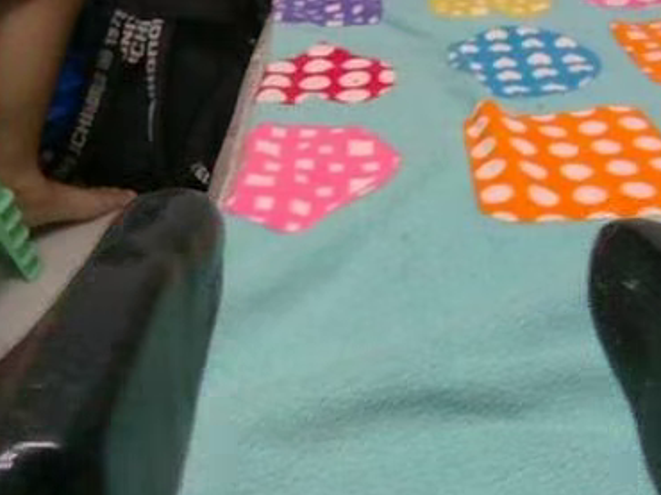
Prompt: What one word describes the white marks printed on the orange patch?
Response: Dots

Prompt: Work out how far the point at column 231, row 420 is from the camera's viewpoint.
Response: ~29.9 centimetres

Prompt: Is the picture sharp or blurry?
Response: It is somewhat blurry, with soft edges and little fine detail.

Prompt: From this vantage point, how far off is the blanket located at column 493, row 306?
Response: ~33.8 centimetres

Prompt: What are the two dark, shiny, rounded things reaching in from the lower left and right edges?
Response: The gripper's fingers

